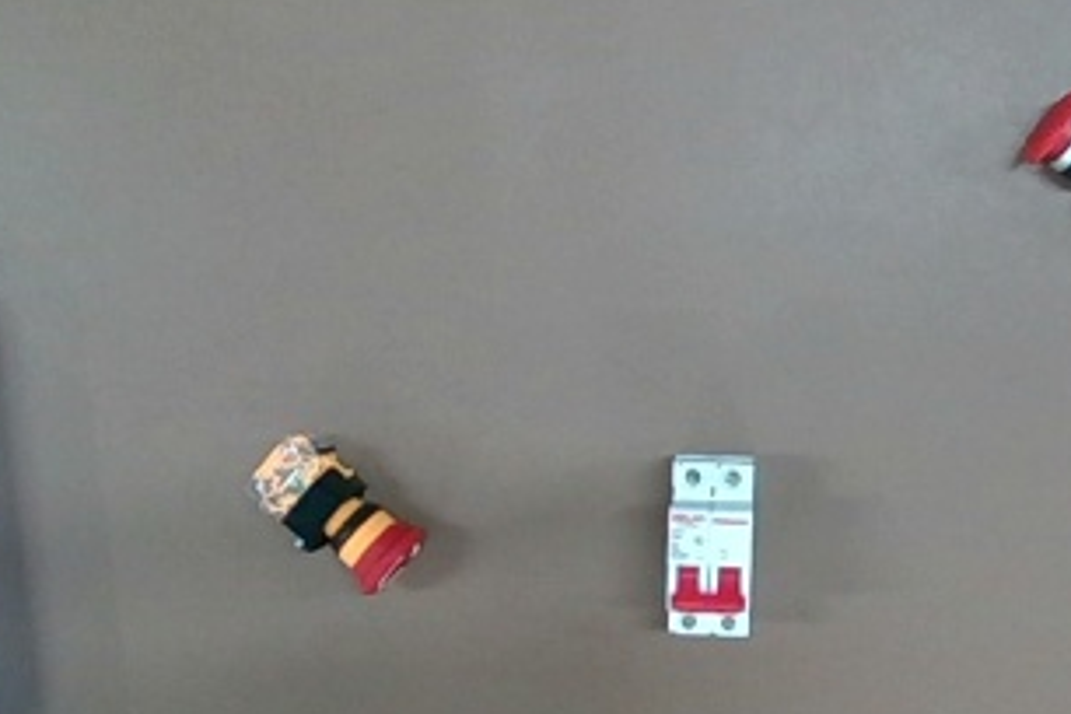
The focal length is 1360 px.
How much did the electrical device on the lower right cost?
Can't tell from the photo.
Say the depth of the white breaker at (715, 544).
The camera depth at the white breaker at (715, 544) is 57.1 centimeters.
I'm wondering whether the white breaker at (715, 544) is less wide than 2 centimeters. (yes/no)
No
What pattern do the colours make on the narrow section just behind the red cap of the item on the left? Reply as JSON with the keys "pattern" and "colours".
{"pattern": "bands", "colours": ["yellow-orange", "black"]}
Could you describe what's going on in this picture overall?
A few small items lie spread out on a plain grey-brown surface seen from above. Toward the lower left is what looks like an emergency-stop push button lying on its side, and to its right is an electrical circuit breaker. Part of another red item pokes in at the right edge, and the rest of the surface is mostly empty.
